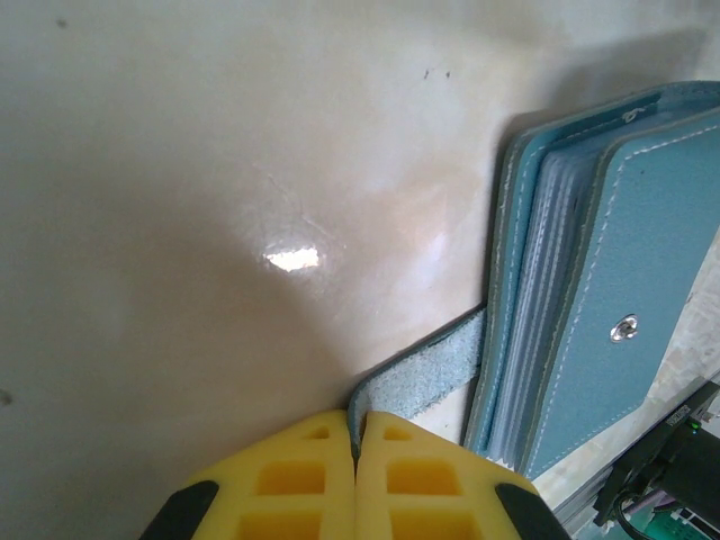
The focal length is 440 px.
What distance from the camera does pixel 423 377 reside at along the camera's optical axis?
3.99 inches

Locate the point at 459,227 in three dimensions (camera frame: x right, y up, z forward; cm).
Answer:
(2.1, 0.9, 8.9)

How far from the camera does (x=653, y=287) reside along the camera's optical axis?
0.11m

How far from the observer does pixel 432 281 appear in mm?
91

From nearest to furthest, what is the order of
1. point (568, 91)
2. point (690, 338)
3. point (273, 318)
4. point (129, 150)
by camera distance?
point (129, 150), point (273, 318), point (568, 91), point (690, 338)

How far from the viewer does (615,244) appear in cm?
9.1

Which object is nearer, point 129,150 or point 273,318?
point 129,150

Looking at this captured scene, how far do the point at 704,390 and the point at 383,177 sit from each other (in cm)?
46.3

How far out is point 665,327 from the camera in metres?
0.13

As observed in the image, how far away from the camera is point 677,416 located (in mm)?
359

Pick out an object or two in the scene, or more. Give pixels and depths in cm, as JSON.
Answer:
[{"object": "metal snap", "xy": [622, 327], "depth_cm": 11.3}, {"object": "card holder", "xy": [596, 293], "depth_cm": 9.6}]

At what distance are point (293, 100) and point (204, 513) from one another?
55 millimetres

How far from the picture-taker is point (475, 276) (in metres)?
0.10

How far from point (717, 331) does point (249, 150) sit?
1.250ft

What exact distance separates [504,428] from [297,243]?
0.09m

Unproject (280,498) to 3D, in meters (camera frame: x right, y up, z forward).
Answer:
(-0.010, -0.031, 0.061)

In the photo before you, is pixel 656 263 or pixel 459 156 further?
pixel 656 263

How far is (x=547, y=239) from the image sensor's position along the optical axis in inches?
3.53
